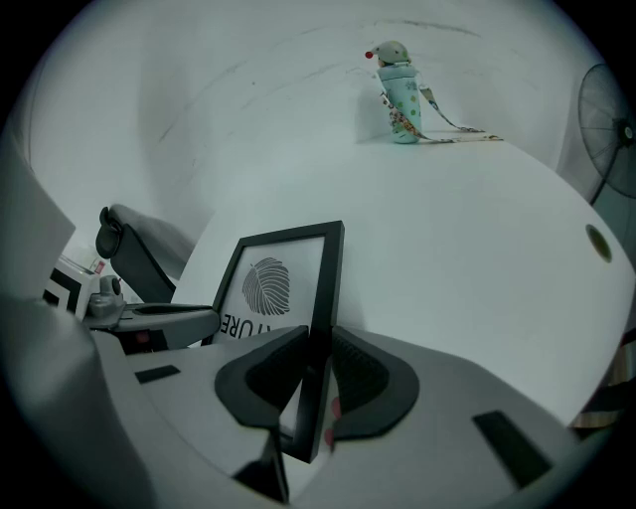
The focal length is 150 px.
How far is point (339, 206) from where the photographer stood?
0.218 m

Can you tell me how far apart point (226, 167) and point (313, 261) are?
455 millimetres

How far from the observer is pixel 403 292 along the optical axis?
11.8 centimetres

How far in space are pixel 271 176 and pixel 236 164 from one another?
0.115 metres

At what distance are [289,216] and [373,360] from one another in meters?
0.236

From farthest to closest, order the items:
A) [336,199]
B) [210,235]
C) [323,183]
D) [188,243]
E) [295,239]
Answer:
[188,243], [210,235], [323,183], [336,199], [295,239]

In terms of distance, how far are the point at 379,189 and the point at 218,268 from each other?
31.1 cm

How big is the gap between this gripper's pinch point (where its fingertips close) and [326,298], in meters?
0.022

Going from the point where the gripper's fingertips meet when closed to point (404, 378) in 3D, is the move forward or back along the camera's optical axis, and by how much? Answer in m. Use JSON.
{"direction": "back", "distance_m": 0.062}

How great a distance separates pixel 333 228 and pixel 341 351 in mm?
102

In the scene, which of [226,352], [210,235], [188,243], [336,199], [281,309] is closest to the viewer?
[226,352]

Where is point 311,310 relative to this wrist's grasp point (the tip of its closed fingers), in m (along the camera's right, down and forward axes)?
(0.001, -0.005, 0.011)

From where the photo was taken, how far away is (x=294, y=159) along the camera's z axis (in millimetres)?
391

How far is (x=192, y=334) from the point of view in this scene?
0.104 meters

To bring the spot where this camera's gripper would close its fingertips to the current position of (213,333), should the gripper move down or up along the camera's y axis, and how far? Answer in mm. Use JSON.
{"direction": "down", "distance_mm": 34}

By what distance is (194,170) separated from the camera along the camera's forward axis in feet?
1.179

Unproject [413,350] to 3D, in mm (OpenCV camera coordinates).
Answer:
(50, 52, 62)

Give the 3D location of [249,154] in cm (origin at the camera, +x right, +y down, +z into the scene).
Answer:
(-19.7, -27.8, 36.2)

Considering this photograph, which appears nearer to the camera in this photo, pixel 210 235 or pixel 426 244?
pixel 426 244

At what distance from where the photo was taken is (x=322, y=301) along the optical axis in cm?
11.6

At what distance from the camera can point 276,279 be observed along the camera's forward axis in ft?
0.453

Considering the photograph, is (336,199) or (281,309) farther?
(336,199)

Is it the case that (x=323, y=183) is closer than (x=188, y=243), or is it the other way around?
(x=323, y=183)

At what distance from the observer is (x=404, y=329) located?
101 mm

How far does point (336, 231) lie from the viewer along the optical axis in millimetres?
137

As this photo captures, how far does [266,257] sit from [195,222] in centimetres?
59.4

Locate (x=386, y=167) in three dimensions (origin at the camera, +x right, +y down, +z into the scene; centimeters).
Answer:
(12.2, -15.4, 23.9)
